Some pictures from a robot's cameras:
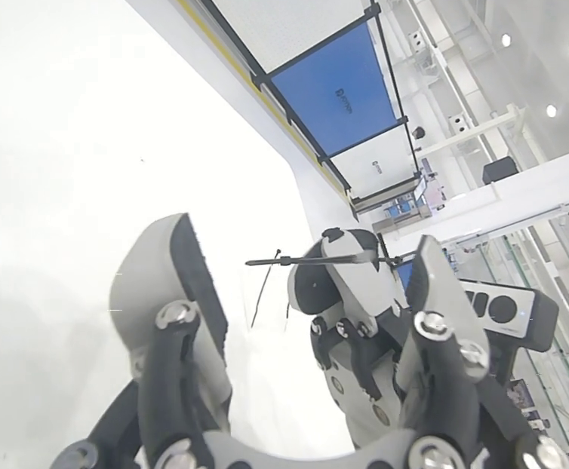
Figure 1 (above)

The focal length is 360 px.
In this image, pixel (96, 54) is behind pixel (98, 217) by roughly 0.058 m.
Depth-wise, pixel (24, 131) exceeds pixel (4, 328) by 0.050 m.
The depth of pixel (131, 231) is 0.293 m.
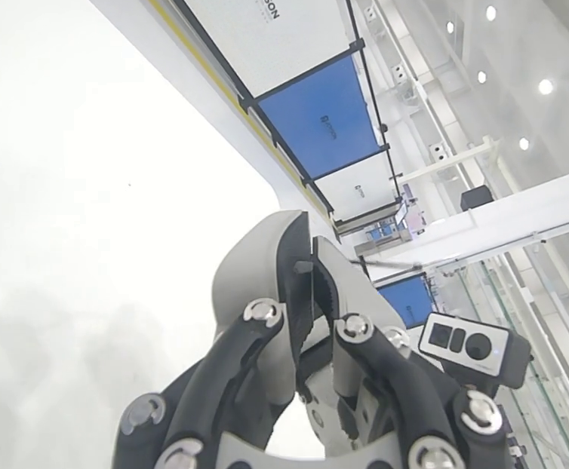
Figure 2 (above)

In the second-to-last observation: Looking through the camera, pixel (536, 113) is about 4.008 m away.
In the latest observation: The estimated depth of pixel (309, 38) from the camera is 2.244 m.
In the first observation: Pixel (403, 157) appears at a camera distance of 3.610 m.
